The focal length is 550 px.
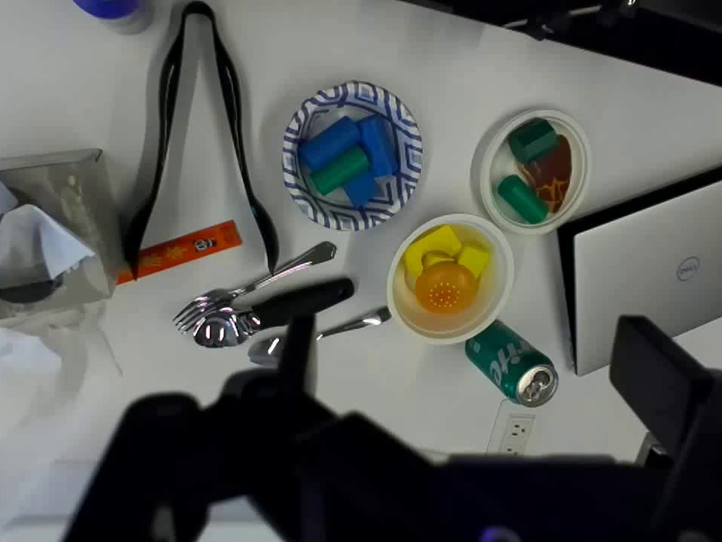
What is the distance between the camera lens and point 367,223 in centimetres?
59.4

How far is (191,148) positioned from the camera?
553 millimetres

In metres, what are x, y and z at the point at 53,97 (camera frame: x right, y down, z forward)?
(-0.282, -0.159, 0.504)

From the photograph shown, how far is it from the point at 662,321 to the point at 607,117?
29.3 cm

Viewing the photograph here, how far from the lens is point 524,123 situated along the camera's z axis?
25.01 inches

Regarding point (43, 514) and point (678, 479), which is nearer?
point (678, 479)

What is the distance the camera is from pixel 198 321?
59.5 cm

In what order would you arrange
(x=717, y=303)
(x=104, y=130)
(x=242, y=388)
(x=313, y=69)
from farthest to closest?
(x=717, y=303)
(x=313, y=69)
(x=104, y=130)
(x=242, y=388)

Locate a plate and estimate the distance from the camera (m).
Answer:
[486,180], 0.644 m

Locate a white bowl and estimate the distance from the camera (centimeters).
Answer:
(505, 272), 64.1 centimeters

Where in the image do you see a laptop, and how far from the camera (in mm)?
(687, 257), 734 mm

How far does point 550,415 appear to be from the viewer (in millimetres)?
803

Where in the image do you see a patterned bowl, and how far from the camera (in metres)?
(412, 144), 0.584 metres

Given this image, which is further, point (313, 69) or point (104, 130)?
point (313, 69)

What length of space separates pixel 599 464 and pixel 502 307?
570 mm

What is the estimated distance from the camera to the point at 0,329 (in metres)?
0.538

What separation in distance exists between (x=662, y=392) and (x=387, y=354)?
22.29 inches

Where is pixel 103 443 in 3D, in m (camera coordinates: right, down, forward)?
(-0.291, 0.195, 0.621)

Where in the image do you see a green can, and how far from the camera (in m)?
[514, 366], 0.630 m

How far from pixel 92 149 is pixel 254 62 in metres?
0.176

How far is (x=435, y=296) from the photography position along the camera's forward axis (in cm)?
64.4

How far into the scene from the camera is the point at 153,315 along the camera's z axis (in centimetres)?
59.5
